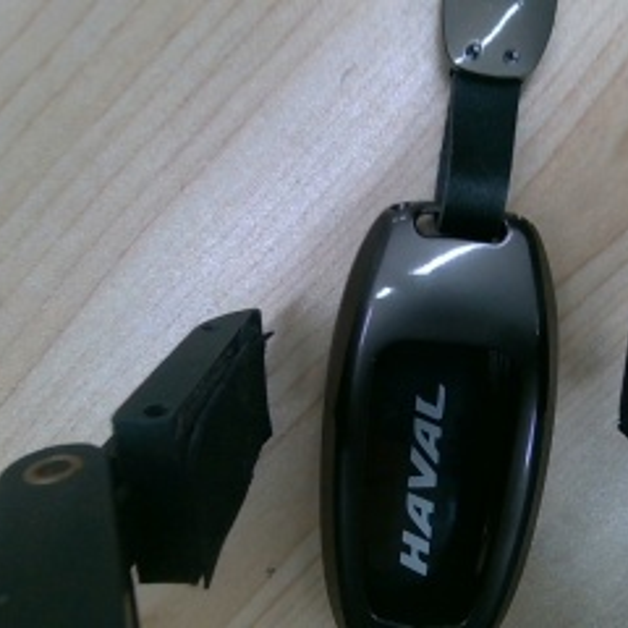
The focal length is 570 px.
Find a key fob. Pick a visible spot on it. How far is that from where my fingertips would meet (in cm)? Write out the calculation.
Where the fingertips would meet: at (439, 346), depth ≈ 11.2 cm
Key fob: at (443, 357), depth ≈ 10.1 cm
Ahead = object depth - fingertip depth = 10.1 - 11.2 = -1.1 cm
Right of the fingertips ≈ 0.0 cm
Down from the fingertips ≈ 0.1 cm
Straight-line distance = √(ahead² + right² + down²) = √((-1.1)² + 0.0² + 0.1²) = 1.1 cm
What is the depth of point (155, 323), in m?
0.115
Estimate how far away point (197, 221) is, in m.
0.113
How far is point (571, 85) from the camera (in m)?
0.110
